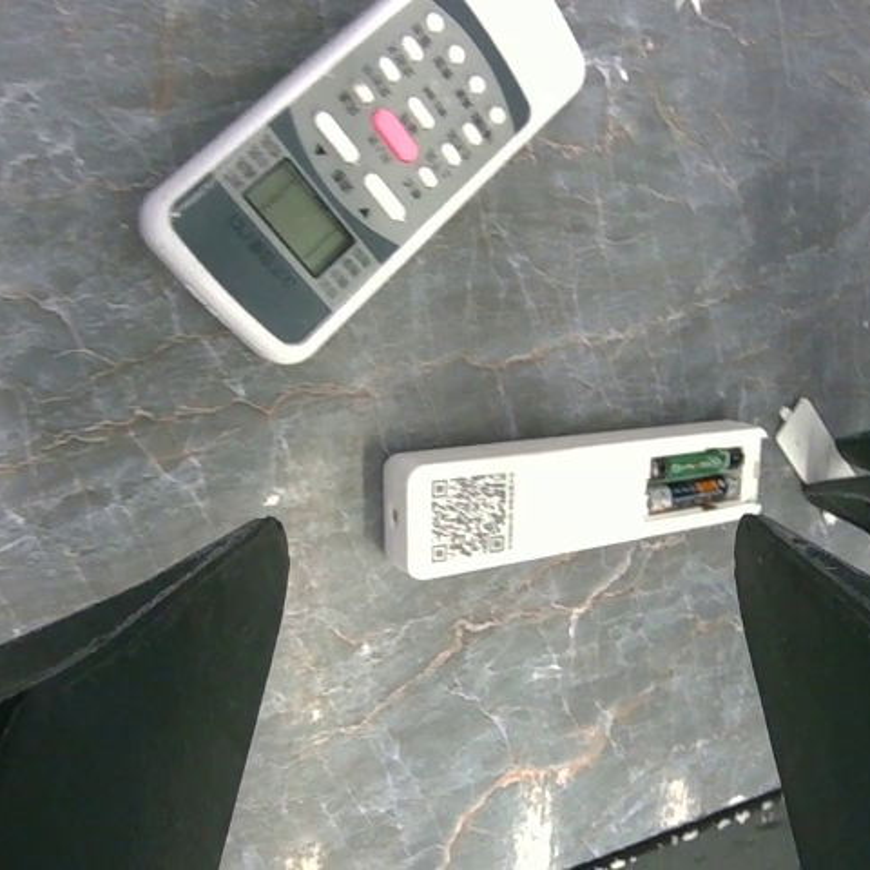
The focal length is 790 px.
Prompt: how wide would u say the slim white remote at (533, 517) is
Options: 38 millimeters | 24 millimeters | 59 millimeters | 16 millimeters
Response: 38 millimeters

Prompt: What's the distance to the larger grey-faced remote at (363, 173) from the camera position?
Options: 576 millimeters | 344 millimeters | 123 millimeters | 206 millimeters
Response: 206 millimeters

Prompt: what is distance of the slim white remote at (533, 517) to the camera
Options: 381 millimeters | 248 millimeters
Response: 248 millimeters

